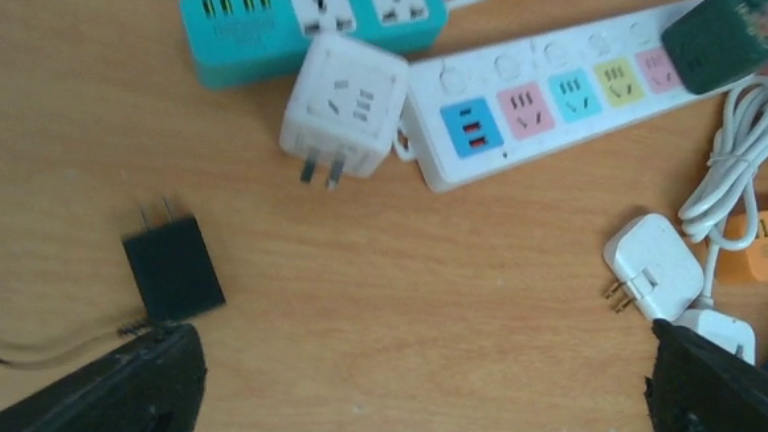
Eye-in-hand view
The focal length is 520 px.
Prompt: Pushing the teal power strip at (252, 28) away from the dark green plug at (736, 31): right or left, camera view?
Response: left

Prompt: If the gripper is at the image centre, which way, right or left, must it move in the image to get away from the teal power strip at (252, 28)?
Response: right

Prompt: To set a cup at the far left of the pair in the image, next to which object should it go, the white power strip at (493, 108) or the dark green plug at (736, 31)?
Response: the white power strip

